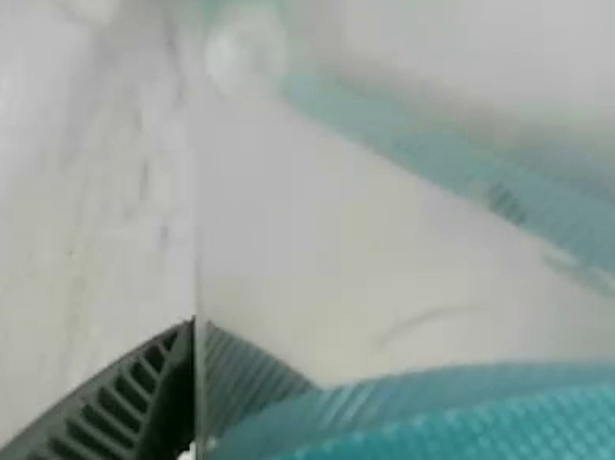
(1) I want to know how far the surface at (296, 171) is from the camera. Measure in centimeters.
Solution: It's 18.9 centimeters away.
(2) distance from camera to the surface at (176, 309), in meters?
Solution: About 0.259 meters.
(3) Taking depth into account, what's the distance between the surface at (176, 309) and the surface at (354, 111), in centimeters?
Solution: It's about 11.0 centimeters.
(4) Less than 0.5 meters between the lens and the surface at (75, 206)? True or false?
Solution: True.
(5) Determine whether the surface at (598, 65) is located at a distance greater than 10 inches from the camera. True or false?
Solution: False.
